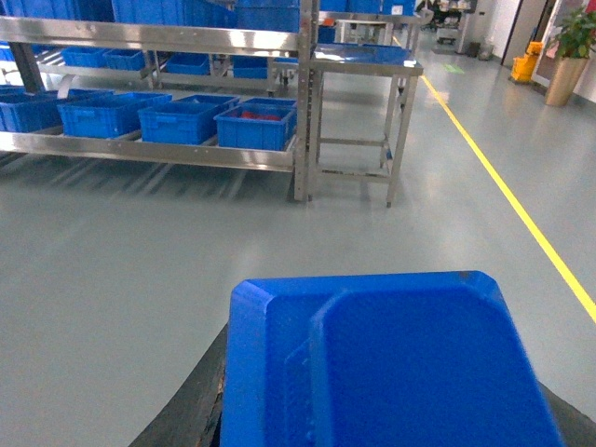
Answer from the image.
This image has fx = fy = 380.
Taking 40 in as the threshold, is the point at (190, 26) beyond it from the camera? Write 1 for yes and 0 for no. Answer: 1
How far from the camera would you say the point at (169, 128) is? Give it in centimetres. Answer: The point at (169, 128) sits about 194.5 cm away.
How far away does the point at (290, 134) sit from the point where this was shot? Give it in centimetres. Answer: Close to 208.0 cm.
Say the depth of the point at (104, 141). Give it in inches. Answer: I'd estimate 76.5 in.
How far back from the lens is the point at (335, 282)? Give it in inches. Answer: Roughly 2.6 in.
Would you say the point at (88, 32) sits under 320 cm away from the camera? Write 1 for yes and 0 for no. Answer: 1
